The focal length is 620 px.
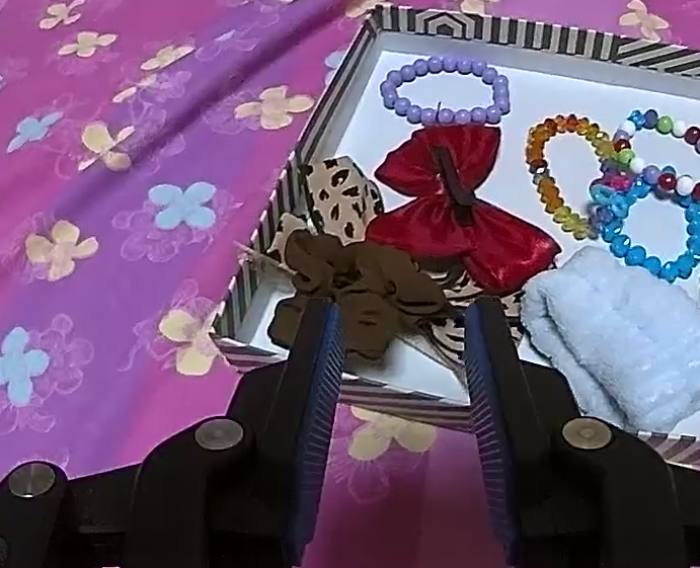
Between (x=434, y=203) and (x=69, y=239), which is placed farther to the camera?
(x=69, y=239)

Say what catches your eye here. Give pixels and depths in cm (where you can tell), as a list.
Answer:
- pale blue fluffy scrunchie [630, 353]: 21.3 cm
- brown scrunchie [352, 282]: 23.6 cm
- purple bracelet [445, 90]
- red bow [458, 207]: 27.1 cm

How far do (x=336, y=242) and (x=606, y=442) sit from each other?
16.6 centimetres

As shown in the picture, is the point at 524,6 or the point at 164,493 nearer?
the point at 164,493

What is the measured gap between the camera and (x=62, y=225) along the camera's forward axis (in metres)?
0.32

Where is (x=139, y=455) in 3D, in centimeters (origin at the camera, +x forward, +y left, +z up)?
(25.6, 9.2, -7.7)

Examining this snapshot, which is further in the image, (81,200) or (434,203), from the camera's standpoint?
(81,200)

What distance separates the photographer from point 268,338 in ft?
0.90

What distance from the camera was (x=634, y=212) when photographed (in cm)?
28.9

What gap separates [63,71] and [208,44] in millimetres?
132

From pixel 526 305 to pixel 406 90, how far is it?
0.546 ft

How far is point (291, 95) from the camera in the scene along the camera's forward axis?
0.36 meters

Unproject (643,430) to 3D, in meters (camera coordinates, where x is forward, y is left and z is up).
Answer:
(0.205, -0.103, -0.057)

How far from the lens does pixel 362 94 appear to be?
350mm

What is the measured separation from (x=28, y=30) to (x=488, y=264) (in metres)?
0.43

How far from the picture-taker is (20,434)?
26.3 cm

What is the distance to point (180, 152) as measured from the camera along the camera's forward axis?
1.138 feet

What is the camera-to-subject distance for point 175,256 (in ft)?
1.02
